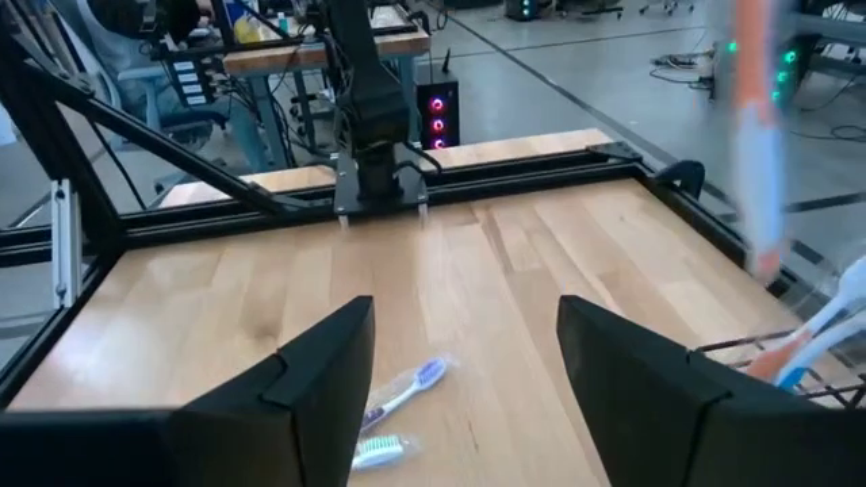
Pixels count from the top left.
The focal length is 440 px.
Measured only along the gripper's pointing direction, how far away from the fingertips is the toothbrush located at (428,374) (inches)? About 8.2 inches along the axis.
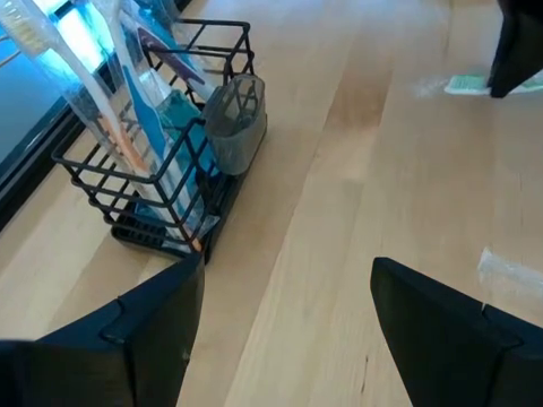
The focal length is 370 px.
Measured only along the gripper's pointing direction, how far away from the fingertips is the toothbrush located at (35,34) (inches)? About 3.1 inches along the axis.
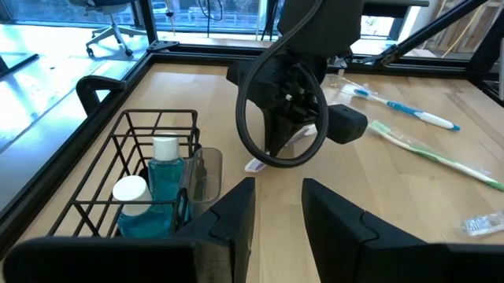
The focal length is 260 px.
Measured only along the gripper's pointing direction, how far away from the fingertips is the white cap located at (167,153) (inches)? About 4.5 inches along the axis.
